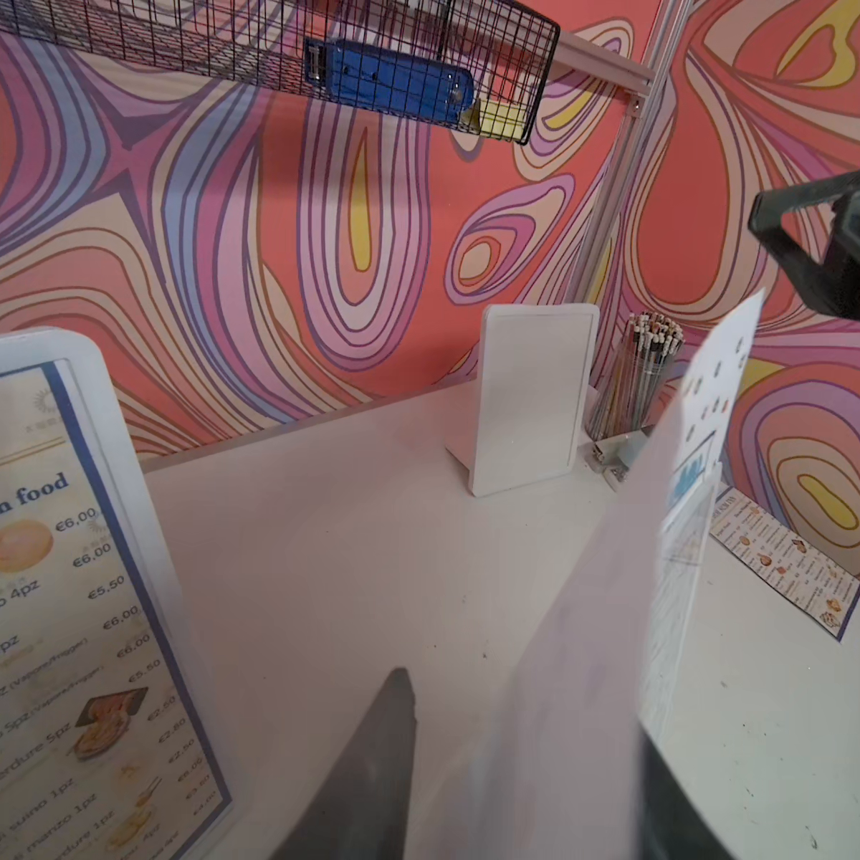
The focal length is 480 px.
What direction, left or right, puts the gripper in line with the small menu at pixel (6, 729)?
left
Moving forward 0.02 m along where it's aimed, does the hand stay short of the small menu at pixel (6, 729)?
yes
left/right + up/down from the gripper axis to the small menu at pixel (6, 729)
left: 0.192 m and down: 0.098 m
